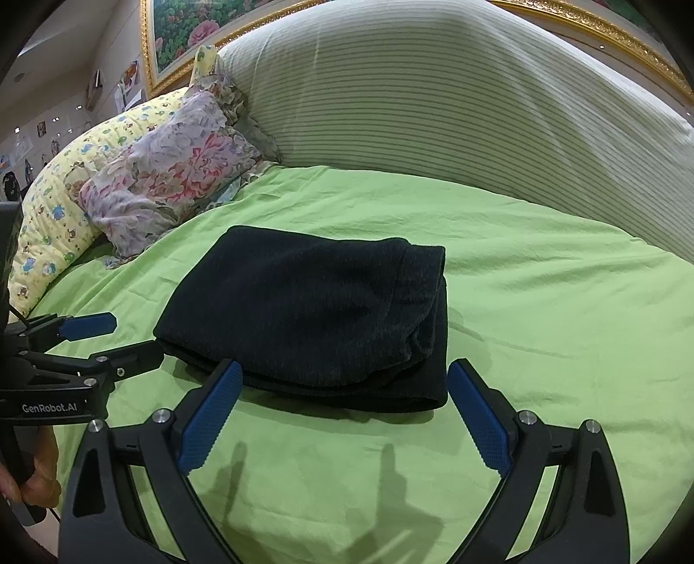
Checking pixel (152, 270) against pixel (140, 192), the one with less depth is pixel (152, 270).
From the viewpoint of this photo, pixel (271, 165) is 50.0 centimeters away.
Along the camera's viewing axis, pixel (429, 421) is 17.6 centimeters out.
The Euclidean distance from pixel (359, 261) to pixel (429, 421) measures 13.3 centimeters.
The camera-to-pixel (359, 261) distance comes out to 19.7 centimeters.
